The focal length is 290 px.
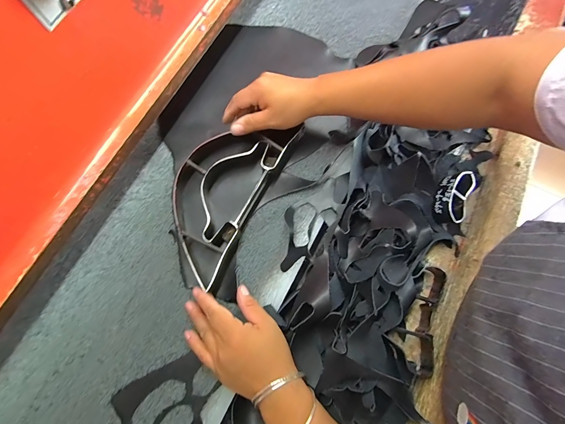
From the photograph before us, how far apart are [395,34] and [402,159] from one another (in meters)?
0.23

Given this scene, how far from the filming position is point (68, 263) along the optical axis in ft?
1.28

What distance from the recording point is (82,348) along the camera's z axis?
14.18 inches

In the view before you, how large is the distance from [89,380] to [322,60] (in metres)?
0.57

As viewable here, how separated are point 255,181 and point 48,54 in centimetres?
25.9

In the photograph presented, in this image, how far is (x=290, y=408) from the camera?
0.30 m

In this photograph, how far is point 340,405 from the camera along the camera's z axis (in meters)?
0.35

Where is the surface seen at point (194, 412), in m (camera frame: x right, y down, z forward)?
(-0.104, 0.237, 0.337)

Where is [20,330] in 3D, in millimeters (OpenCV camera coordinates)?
(-332, 150, 361)

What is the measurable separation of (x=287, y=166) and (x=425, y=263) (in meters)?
0.24

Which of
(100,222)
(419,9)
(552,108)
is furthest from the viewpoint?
(419,9)

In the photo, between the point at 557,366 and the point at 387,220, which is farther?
the point at 387,220

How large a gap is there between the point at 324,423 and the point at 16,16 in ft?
1.53

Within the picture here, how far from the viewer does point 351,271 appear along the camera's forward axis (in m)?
0.39

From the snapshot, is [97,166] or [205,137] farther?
[205,137]

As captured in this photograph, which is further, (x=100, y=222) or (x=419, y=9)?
(x=419, y=9)

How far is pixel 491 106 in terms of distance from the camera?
301mm

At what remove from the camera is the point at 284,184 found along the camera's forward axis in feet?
1.38

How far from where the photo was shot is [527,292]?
0.674ft

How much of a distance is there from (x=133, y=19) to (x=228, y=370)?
41.1cm

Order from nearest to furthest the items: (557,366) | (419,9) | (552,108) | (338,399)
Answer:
(557,366) < (552,108) < (338,399) < (419,9)

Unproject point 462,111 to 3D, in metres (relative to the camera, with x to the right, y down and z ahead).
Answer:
(0.201, -0.112, 0.319)

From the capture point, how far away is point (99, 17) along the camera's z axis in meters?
0.30
